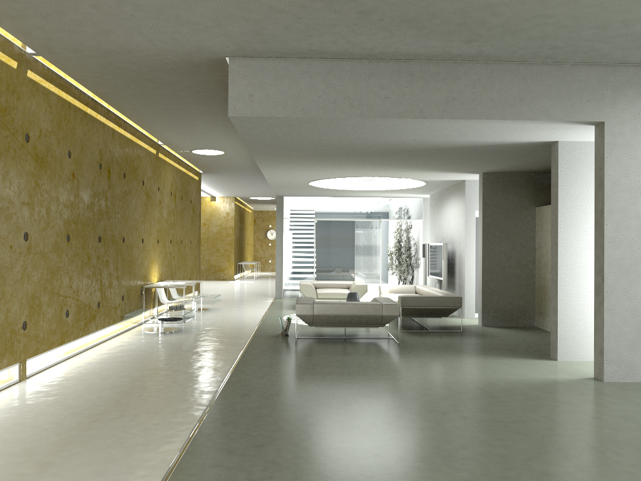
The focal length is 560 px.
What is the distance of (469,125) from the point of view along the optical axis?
19.7 feet

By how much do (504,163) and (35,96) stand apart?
6560 millimetres

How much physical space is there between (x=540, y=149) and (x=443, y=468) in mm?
5288

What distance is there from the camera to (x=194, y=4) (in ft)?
14.6

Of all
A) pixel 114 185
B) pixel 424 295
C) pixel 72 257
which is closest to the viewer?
pixel 72 257

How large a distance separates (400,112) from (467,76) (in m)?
0.80

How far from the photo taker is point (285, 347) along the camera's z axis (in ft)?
24.7

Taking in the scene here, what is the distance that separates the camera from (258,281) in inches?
848

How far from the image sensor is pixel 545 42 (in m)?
5.20

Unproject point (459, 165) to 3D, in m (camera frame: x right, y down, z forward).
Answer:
(2.23, -1.21, 8.89)

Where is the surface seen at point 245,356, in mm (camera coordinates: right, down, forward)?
(-943, 1443, 6937)

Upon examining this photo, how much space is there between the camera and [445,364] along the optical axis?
6.55 metres

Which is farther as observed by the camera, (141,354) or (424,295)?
(424,295)

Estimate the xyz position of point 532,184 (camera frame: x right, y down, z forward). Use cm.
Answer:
(374, -99, 980)

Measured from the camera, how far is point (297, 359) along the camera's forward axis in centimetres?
674

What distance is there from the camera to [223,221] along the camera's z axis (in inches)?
857

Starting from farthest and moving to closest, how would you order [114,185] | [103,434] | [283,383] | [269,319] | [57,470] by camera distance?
1. [269,319]
2. [114,185]
3. [283,383]
4. [103,434]
5. [57,470]

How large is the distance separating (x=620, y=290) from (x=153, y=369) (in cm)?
506

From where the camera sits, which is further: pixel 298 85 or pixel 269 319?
pixel 269 319

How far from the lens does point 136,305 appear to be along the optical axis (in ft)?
30.4

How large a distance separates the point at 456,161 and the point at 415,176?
196 cm

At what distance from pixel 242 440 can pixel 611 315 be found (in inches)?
160
